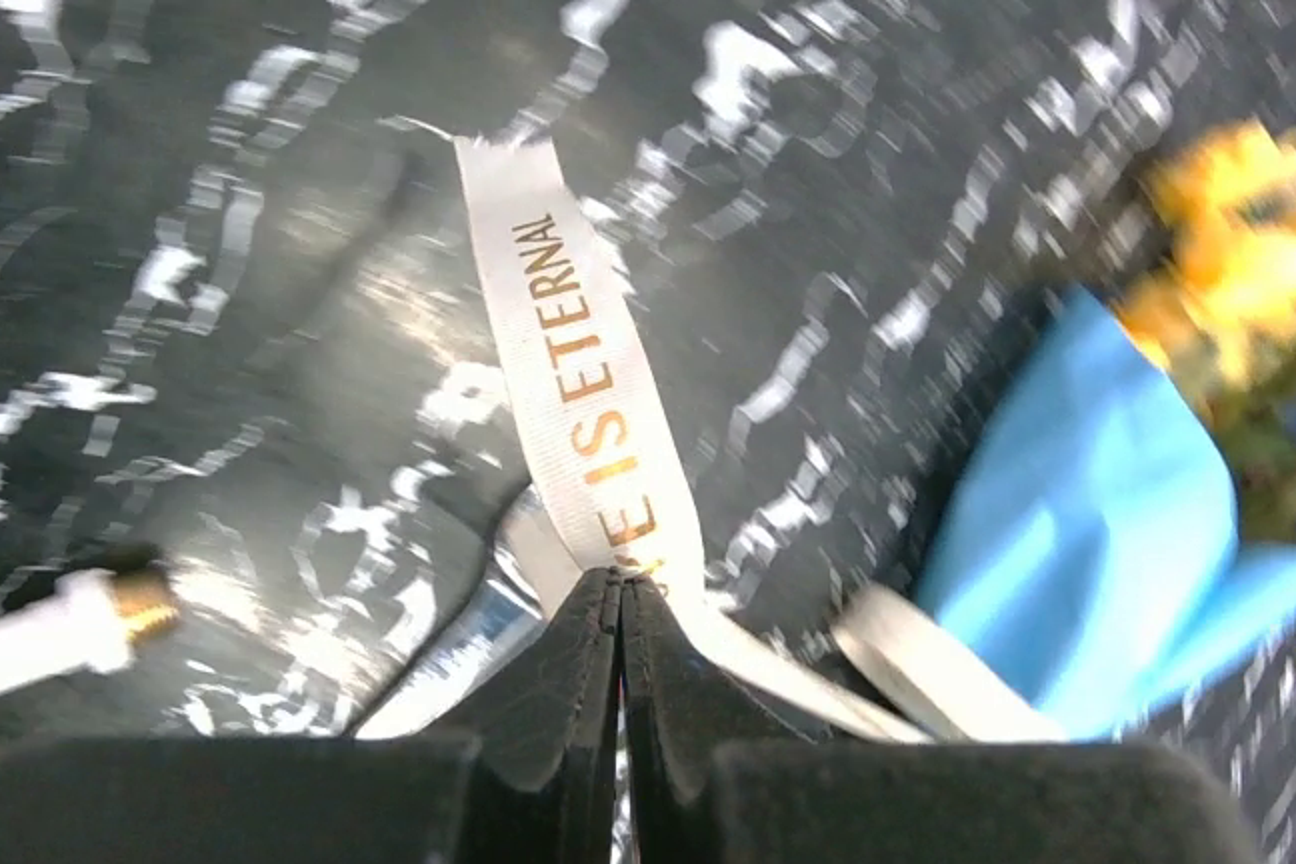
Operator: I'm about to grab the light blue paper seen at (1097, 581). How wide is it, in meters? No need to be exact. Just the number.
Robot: 0.15
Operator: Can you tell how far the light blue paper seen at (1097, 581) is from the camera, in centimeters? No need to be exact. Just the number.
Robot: 34
